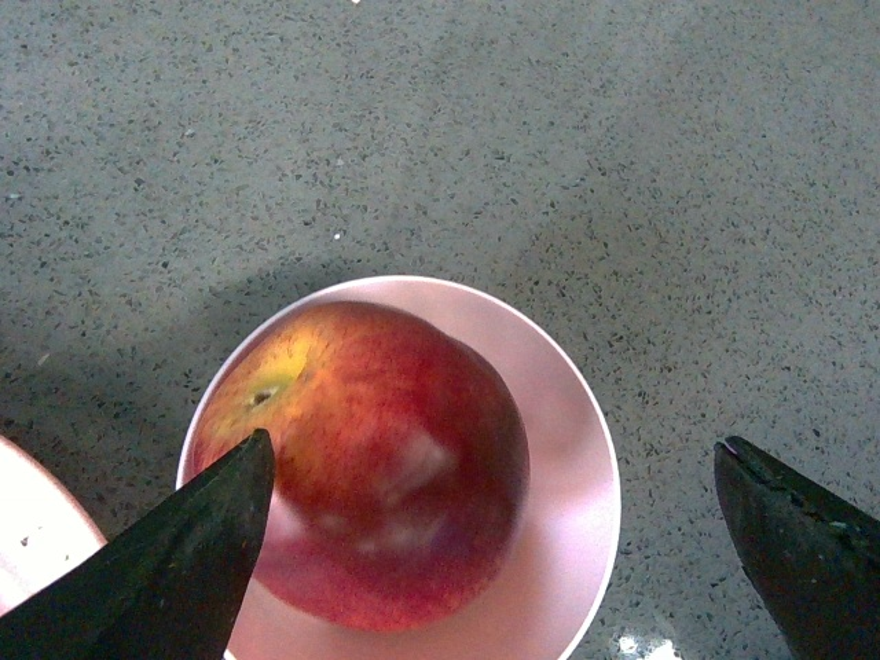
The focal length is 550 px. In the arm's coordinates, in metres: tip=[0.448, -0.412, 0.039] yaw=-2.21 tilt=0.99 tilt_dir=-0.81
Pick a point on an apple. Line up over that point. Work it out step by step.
Apple: pixel (395, 429)
Spot straight below the gripper: (472, 463)
Gap right in the image ≈ -0.016 m
Gap up in the image ≈ 0.005 m
Image right, in the arm's axes = (cos(yaw), sin(yaw)) = (cos(-2.21), sin(-2.21)) = (-0.597, -0.803)
Image up, in the arm's axes = (-sin(yaw), cos(yaw)) = (0.803, -0.597)
Move = gap right · image right + gap up · image up = -0.016 · (-0.597, -0.803) + 0.005 · (0.803, -0.597) = (0.014, 0.010) m
Goal = tip + move = (0.448, -0.412) + (0.014, 0.010) = (0.462, -0.402) m
Length of the move = √(0.014² + 0.010²) = 0.017 m
Lined up before moving (within 0.02 m)? 0.017 < 0.02, so yes
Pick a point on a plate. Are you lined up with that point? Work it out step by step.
Plate: pixel (50, 535)
Spot straight below the gripper: (472, 463)
Gap right in the image ≈ -0.096 m
Gap up in the image ≈ -0.010 m
Image right, in the arm's axes = (cos(yaw), sin(yaw)) = (cos(-2.21), sin(-2.21)) = (-0.597, -0.803)
Image up, in the arm's axes = (-sin(yaw), cos(yaw)) = (0.803, -0.597)
Move = gap right · image right + gap up · image up = -0.096 · (-0.597, -0.803) + (-0.010) · (0.803, -0.597) = (0.049, 0.083) m
Goal = tip + move = (0.448, -0.412) + (0.049, 0.083) = (0.497, -0.329) m
Length of the move = √(0.049² + 0.083²) = 0.096 m
Lined up (within 0.02 m)? 0.096 ≥ 0.02, so no
